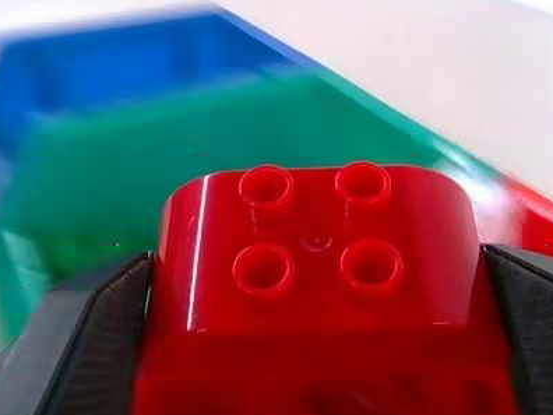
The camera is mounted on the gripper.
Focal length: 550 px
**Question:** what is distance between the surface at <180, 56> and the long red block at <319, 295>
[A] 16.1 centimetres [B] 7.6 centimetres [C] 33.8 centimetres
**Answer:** [C] 33.8 centimetres

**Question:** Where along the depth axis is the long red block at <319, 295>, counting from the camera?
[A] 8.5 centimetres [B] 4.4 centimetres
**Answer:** [A] 8.5 centimetres

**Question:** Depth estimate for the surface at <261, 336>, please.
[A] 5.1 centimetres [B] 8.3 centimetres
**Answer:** [B] 8.3 centimetres

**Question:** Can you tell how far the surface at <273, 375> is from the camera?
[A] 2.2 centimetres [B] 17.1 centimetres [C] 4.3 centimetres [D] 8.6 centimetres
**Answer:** [D] 8.6 centimetres

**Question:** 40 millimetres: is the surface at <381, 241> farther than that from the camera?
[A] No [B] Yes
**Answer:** [B] Yes

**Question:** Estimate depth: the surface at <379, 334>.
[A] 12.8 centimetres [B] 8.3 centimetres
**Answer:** [B] 8.3 centimetres

